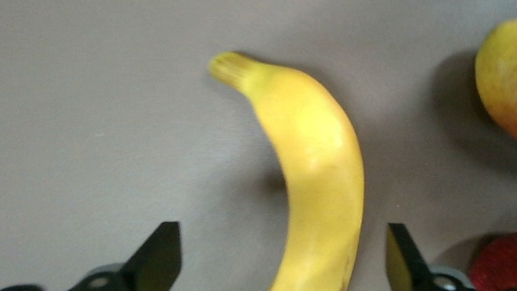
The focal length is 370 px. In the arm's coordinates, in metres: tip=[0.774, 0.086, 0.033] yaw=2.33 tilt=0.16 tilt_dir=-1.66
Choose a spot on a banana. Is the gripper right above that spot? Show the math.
Banana: at (308, 129)
Where the gripper would land: (284, 240)
Error right in the picture ~ 0.013 m
Error up in the picture ~ 0.051 m
Picture right, in the arm's axes = (cos(yaw), sin(yaw)) = (cos(2.33), sin(2.33)) = (-0.688, 0.725)
Picture up, in the arm's axes = (-sin(yaw), cos(yaw)) = (-0.725, -0.688)
Move = error right * picture right + error up * picture up = 0.013 * (-0.688, 0.725) + 0.051 * (-0.725, -0.688) = (-0.046, -0.026) m
Goal = tip + move = (0.774, 0.086) + (-0.046, -0.026) = (0.728, 0.060) m
Length of the move = sqrt((-0.046)**2 + (-0.026)**2) = 0.053 m
Lined up (within 0.02 m)? 0.053 >= 0.02, so no
